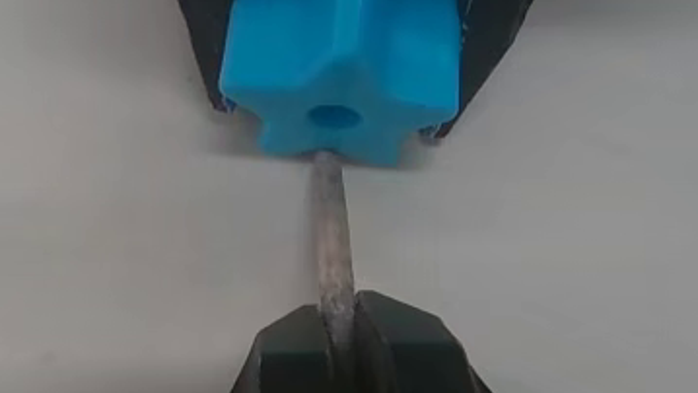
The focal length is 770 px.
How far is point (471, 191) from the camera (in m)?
0.115
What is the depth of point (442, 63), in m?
0.099
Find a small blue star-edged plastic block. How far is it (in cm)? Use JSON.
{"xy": [343, 51], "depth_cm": 9.2}
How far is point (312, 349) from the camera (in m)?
0.078
